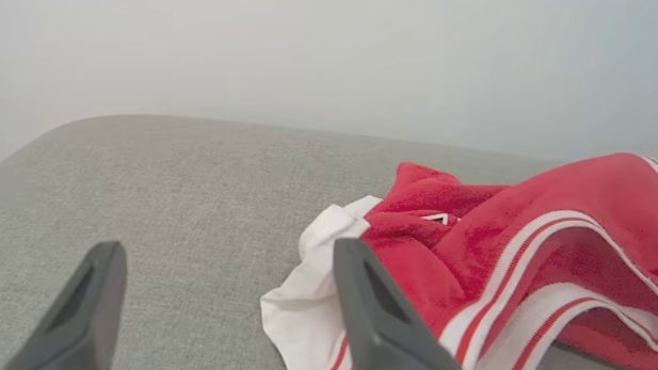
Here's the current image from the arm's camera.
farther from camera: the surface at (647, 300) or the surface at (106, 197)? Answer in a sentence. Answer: The surface at (106, 197) is farther.
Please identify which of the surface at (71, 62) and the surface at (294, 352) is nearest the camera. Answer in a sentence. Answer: It's the surface at (294, 352).
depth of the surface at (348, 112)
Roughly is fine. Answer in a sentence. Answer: It's 61 cm away.
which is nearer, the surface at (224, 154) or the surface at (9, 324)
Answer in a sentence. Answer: The surface at (9, 324) sits closer.
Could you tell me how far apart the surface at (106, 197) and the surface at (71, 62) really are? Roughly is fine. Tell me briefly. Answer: Close to 33 cm.
